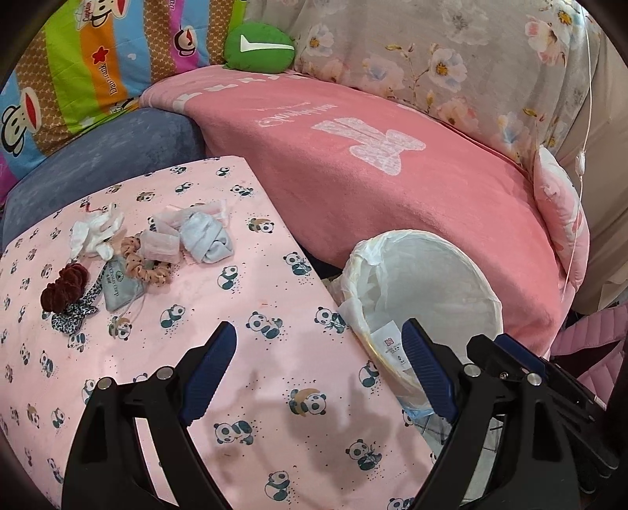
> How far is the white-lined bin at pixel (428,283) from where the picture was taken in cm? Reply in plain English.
Maybe 40.6 cm.
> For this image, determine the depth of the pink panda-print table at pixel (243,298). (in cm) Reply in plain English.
The pink panda-print table at pixel (243,298) sits about 24.9 cm away.
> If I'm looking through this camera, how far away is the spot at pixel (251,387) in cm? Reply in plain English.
About 19.4 cm.
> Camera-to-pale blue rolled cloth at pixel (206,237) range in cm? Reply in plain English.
The camera is 24.3 cm from the pale blue rolled cloth at pixel (206,237).
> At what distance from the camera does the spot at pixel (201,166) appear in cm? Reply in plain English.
About 38.9 cm from the camera.
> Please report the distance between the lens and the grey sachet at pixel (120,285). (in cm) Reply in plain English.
21.5 cm.
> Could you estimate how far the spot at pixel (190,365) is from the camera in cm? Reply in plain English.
It's roughly 7.8 cm from the lens.
